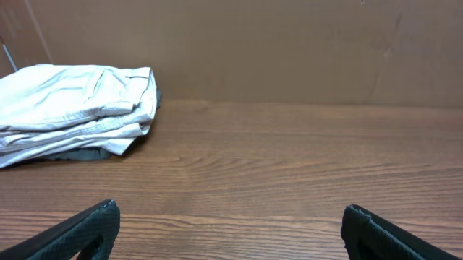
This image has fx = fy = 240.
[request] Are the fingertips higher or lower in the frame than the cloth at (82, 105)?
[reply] Lower.
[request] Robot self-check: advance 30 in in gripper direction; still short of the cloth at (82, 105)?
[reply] No.
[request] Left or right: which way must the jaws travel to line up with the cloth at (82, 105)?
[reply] left
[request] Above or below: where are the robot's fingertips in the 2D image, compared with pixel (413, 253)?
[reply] Above.
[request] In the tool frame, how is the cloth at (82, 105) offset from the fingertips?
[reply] 9.7 in left, 2.4 in down, 11.5 in forward.
